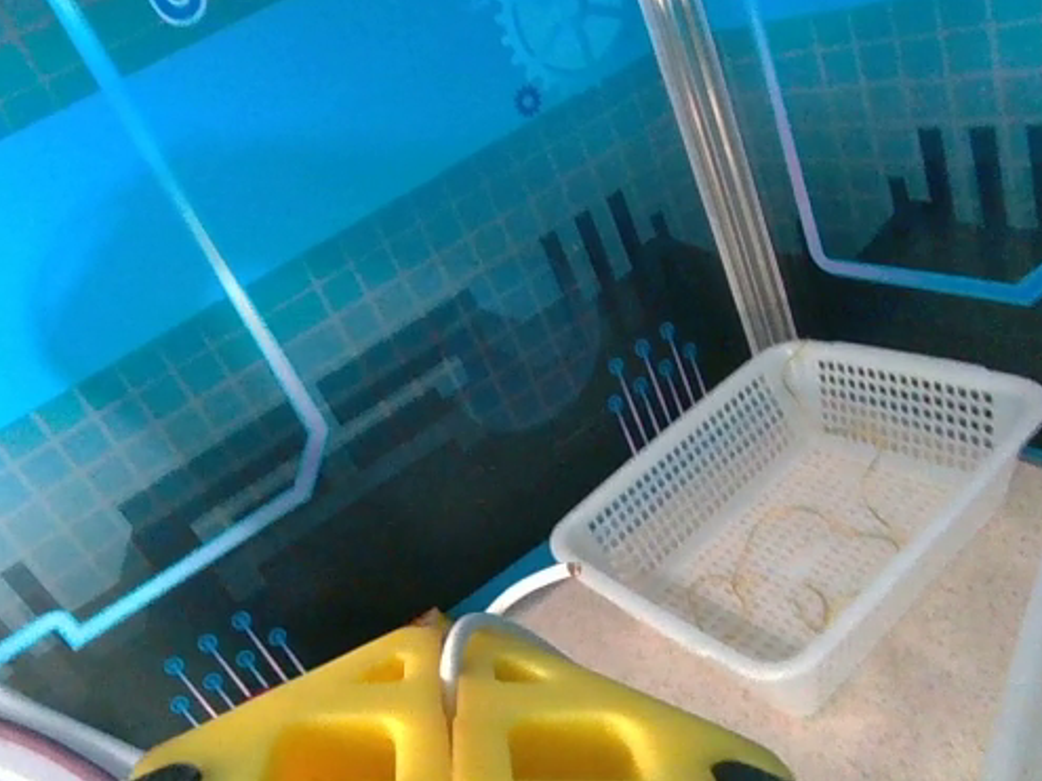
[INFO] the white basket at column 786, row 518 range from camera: 76 centimeters.
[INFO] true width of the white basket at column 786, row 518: 25 centimeters.
